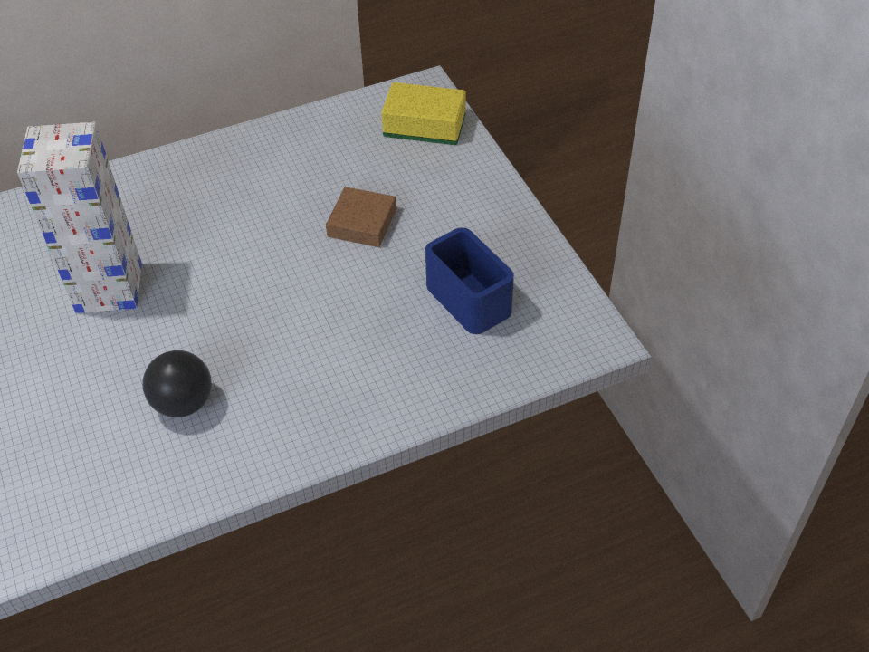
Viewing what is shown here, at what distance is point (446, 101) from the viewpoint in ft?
4.446

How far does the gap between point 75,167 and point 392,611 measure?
3.799ft

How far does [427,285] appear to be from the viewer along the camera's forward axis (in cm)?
120.7

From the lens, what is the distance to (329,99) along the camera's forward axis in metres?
1.425

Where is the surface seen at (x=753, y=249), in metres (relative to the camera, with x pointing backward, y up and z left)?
(-1.533, 0.106, -0.443)

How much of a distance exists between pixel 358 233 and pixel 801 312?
0.626 metres

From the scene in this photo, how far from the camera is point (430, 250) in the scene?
3.836ft

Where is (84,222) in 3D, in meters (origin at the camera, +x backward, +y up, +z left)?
(-1.098, 0.103, 0.348)

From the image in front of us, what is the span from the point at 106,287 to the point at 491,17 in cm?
214.5

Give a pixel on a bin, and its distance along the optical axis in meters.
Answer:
(474, 275), 1.216 meters

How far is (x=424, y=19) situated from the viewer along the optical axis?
3089mm

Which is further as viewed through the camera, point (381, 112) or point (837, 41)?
point (381, 112)

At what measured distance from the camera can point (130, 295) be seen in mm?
1185

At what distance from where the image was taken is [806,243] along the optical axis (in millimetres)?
1413

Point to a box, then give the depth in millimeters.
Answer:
[361, 216], 1256 millimeters

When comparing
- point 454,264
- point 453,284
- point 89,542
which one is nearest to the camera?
point 89,542

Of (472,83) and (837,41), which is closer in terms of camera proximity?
(837,41)

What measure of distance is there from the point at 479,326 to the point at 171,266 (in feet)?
1.177

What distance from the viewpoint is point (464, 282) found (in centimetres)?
121.4
